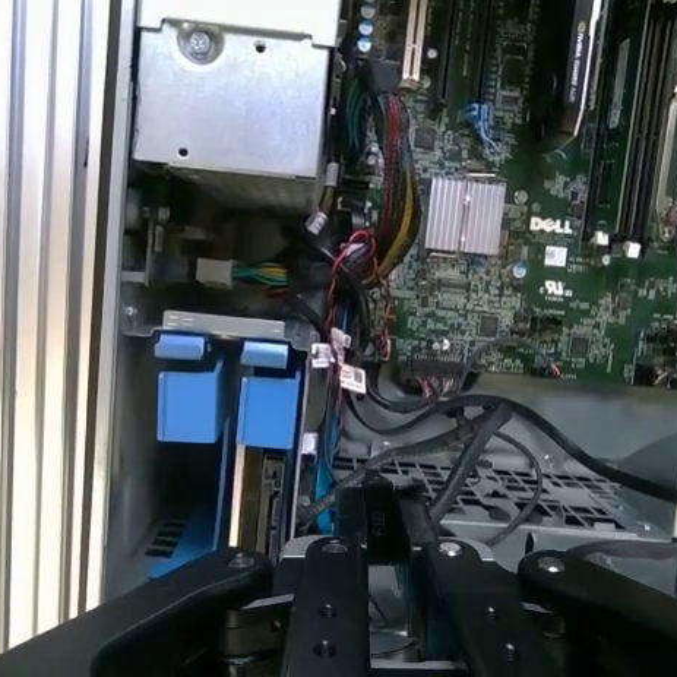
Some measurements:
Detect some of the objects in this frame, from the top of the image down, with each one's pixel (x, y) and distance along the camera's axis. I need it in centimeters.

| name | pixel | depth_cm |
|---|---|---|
| silver heatsink | [465, 214] | 33.7 |
| colorful wire bundle | [269, 274] | 28.3 |
| black cable | [299, 306] | 28.8 |
| black cable | [405, 405] | 34.7 |
| black cable | [411, 423] | 35.9 |
| black cable | [440, 442] | 36.2 |

